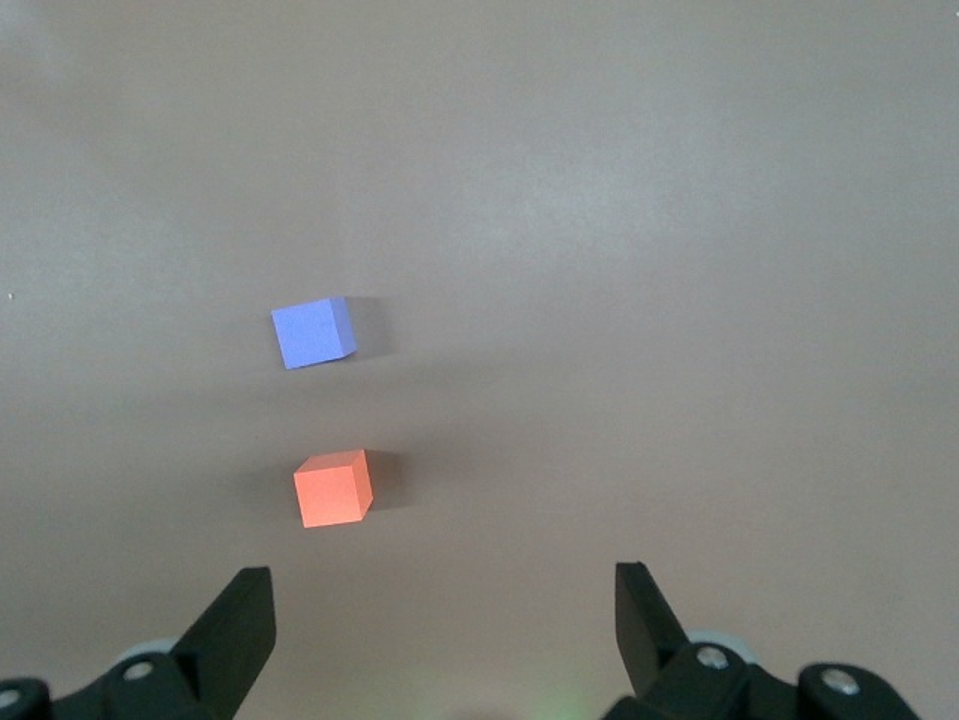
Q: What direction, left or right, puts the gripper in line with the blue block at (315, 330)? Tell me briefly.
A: Left!
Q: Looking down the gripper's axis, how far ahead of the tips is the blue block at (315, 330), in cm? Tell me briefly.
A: Around 41.6 centimeters to go.
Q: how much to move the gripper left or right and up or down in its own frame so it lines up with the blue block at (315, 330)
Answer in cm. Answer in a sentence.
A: Move 15.0 centimeters left and 4.3 centimeters up.
